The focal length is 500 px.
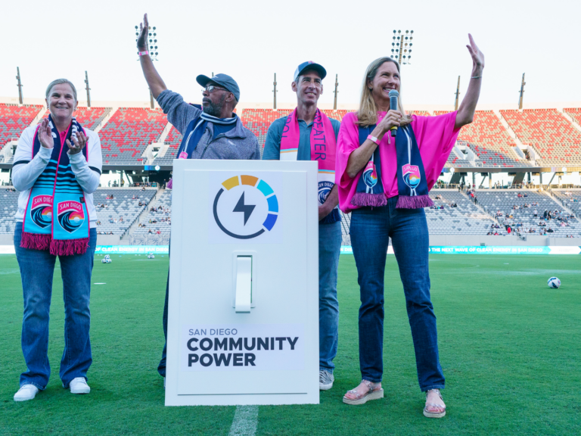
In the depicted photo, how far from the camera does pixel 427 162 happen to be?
8.37 feet

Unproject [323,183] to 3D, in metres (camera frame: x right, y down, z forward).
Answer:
(0.19, -0.20, 2.94)

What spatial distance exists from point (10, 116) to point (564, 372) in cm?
4844

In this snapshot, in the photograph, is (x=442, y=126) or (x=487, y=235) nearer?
(x=442, y=126)

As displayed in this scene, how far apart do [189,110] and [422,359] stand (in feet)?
6.28

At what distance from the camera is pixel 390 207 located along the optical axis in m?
2.53

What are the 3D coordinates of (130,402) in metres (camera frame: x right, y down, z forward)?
(-0.80, 0.92, 2.50)

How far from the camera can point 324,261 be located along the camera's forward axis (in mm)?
2915

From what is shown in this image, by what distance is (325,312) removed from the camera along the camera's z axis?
2941mm

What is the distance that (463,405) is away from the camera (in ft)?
8.18

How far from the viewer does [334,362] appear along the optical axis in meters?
3.45

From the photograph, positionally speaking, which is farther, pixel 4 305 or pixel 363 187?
pixel 4 305

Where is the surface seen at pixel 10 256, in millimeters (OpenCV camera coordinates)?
(-12107, 1682, 21457)

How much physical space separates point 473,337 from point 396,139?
97.0 inches

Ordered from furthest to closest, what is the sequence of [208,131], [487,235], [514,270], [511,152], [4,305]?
[511,152], [487,235], [514,270], [4,305], [208,131]

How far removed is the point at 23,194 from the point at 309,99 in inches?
67.4

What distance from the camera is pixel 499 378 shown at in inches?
118

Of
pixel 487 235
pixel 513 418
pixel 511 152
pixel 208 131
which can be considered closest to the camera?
pixel 513 418

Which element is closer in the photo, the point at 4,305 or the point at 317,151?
the point at 317,151

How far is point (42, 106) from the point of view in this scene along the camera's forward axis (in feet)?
151

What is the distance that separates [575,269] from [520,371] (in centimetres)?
1319

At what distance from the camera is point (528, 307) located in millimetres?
6219

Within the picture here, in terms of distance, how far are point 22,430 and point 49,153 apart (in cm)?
134
